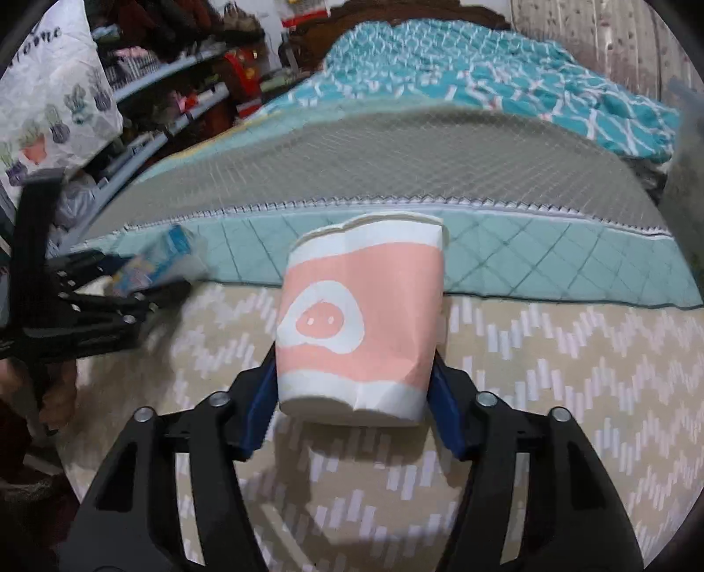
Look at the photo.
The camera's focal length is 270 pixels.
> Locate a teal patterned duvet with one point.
(505, 74)
